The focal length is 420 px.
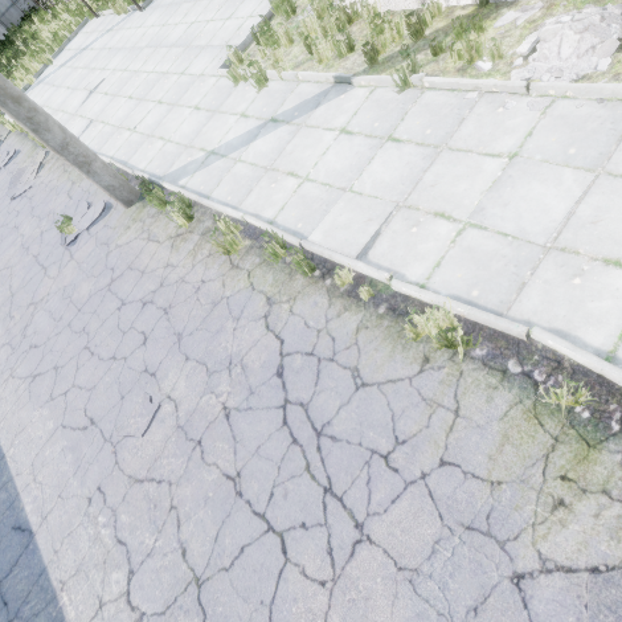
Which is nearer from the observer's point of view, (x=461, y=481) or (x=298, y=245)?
(x=461, y=481)

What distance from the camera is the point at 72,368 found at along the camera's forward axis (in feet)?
25.4

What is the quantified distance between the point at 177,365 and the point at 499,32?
6.75 meters

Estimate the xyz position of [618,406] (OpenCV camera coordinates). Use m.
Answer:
(2.53, 0.79, 3.21)

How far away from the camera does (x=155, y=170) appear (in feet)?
32.7

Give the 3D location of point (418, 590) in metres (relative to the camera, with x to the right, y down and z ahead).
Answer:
(0.90, 2.35, 3.30)

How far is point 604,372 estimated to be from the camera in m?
3.31

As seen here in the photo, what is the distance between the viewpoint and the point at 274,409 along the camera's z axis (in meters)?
5.02

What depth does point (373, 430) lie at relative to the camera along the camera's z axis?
13.9 ft

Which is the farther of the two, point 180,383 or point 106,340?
point 106,340

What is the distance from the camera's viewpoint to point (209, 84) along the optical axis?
1080cm

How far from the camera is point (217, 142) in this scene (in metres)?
9.13

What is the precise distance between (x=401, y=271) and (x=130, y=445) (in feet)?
14.4

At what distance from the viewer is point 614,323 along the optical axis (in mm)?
3542

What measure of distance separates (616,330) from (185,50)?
13.3 meters

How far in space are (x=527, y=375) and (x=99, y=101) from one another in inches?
611

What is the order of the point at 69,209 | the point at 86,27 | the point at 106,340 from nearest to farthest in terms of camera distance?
the point at 106,340, the point at 69,209, the point at 86,27

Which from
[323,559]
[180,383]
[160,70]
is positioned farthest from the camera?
[160,70]

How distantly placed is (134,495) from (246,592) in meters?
2.20

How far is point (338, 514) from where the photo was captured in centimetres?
398

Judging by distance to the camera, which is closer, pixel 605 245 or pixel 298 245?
pixel 605 245

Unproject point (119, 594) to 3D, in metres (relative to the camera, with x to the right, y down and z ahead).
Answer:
(-2.19, 3.28, 4.84)

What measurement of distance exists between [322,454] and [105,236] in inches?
297
